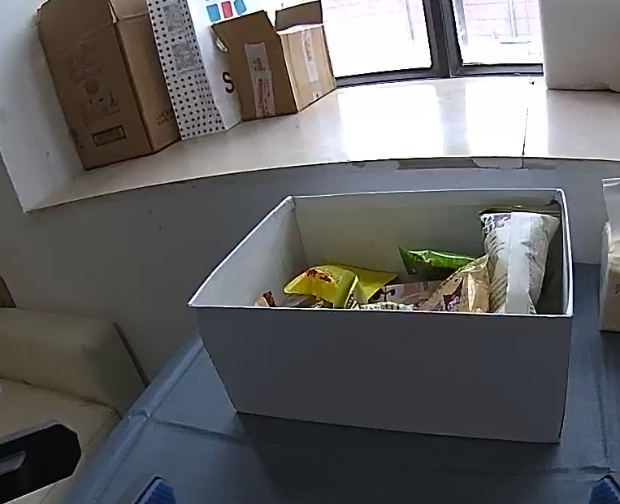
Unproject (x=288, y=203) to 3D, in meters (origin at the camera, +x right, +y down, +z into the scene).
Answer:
(-0.024, -0.053, 0.543)

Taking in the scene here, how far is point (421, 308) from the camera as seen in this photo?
42.3cm

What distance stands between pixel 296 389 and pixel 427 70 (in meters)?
0.858

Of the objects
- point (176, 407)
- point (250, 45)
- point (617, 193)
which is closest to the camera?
point (617, 193)

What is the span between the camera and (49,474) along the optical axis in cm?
13.3

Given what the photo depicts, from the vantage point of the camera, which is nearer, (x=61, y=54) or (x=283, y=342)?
(x=283, y=342)

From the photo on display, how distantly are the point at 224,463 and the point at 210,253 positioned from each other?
40.7 centimetres

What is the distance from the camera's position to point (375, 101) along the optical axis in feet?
2.896

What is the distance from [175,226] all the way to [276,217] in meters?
0.283

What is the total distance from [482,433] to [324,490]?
5.03 inches

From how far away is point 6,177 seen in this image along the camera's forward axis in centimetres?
88.2

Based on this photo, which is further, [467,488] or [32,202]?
[32,202]

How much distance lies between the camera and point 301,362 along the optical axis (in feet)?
1.224

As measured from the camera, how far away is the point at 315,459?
1.218ft

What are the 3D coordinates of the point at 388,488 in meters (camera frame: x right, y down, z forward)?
(0.055, 0.170, 0.330)

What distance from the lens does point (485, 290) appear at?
0.368m

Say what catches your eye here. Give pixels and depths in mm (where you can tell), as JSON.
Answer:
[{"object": "tall white pack", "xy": [515, 260], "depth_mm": 363}, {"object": "dotted bag", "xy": [201, 34], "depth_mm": 876}, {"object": "green bag", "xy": [436, 262], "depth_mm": 457}, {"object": "yellow bag", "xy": [324, 284]}, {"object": "white open box", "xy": [396, 375], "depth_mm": 344}]

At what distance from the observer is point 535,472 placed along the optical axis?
30.5 centimetres
